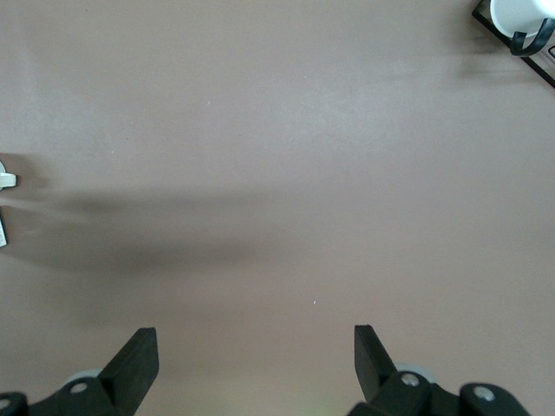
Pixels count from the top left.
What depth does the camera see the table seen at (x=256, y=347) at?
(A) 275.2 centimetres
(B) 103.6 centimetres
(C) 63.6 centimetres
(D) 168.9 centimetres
C
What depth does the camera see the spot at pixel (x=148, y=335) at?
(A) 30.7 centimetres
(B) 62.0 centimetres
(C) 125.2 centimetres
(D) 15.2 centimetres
D
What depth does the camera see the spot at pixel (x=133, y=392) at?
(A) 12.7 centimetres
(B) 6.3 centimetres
A
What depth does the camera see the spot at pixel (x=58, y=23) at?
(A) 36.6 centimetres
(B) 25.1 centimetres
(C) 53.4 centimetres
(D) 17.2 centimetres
C
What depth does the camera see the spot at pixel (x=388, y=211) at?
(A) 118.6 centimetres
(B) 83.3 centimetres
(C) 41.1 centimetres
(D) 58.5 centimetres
D
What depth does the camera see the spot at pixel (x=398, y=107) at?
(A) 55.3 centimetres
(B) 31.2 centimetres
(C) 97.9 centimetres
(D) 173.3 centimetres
A
